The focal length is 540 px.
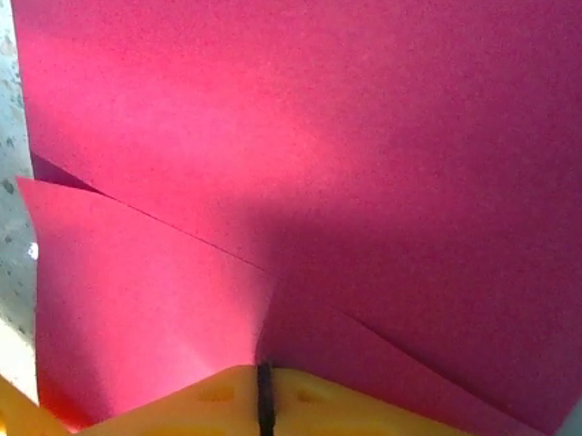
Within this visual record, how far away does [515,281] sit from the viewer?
0.063 meters

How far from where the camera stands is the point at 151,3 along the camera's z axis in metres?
0.072

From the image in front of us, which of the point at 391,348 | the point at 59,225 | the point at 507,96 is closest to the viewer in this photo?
the point at 507,96

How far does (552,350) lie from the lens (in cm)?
6.4

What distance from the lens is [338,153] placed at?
2.66 inches

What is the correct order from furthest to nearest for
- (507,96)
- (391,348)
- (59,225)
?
(59,225), (391,348), (507,96)

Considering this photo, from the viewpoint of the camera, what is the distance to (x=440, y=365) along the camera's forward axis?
0.074 m

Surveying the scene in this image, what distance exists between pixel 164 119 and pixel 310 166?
25 millimetres

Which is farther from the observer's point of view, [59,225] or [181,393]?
[59,225]

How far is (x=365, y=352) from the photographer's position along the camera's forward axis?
0.257 feet

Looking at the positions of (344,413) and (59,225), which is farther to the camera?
(59,225)

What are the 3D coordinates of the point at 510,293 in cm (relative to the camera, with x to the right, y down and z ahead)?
(2.6, 0.9, 6.4)

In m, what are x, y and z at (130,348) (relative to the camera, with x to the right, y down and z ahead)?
(-0.034, 0.027, 0.110)

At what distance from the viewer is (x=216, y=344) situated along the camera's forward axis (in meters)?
0.095

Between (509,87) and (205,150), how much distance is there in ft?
0.139

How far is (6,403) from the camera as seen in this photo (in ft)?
0.360

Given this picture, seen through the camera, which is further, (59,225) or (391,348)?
(59,225)

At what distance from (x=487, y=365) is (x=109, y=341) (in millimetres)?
77

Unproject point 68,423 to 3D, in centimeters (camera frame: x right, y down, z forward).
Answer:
(-5.9, 5.4, 14.0)

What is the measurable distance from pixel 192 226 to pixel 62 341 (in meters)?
0.060

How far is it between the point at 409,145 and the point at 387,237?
0.013 meters

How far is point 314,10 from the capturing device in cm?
6.1
